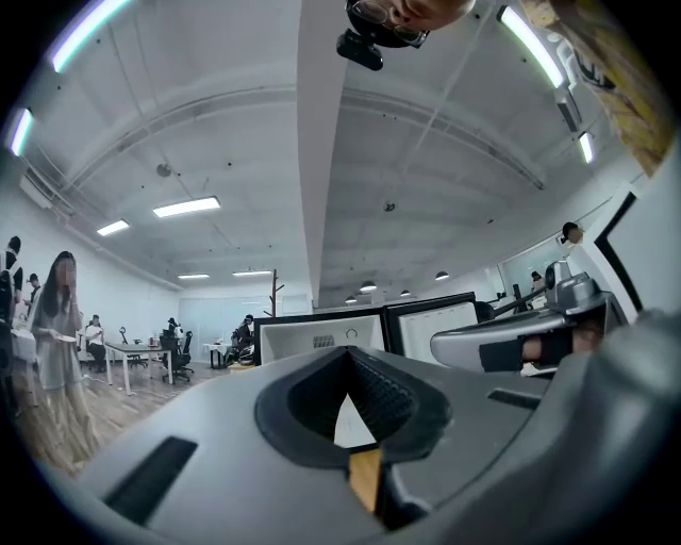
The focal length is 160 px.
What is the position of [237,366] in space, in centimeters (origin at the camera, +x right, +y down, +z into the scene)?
(-124.2, 114.9, 154.5)

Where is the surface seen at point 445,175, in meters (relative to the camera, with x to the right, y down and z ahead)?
(1.955, -1.813, 2.480)

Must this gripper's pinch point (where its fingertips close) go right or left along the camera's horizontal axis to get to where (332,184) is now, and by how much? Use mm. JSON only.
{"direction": "left", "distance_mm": 179}

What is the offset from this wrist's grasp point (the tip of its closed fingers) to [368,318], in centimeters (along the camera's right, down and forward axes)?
(7.7, 10.2, 38.8)

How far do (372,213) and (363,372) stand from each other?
12.008 ft

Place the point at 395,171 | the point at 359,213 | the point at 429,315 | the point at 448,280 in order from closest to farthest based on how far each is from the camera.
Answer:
the point at 429,315, the point at 395,171, the point at 359,213, the point at 448,280

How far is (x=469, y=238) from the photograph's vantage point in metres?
4.60

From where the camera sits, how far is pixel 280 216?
10.826 ft

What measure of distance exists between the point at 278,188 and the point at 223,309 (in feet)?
13.77

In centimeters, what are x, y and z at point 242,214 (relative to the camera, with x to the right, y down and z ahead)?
(-213.7, -119.5, 300.5)

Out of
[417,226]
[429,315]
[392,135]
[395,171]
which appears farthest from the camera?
[417,226]

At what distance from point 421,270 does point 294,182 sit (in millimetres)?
5249

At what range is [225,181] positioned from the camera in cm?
217.1

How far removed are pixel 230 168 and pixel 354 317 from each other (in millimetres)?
2937

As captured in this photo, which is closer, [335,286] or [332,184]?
[332,184]

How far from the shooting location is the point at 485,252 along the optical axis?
469.0 centimetres

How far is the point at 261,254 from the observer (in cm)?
464.3

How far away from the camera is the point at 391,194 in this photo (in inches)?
116.19

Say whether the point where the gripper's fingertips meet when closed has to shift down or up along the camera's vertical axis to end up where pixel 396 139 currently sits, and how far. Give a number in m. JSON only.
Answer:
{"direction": "up", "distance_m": 1.945}

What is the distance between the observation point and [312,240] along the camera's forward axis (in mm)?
1812

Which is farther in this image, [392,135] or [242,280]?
[242,280]

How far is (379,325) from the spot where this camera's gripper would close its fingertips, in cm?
40.2

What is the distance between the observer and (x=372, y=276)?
18.503ft

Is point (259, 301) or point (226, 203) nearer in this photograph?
point (226, 203)

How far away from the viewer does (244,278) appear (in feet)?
16.56

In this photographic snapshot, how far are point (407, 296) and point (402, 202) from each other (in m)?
4.16

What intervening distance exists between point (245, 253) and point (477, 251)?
791.8 centimetres
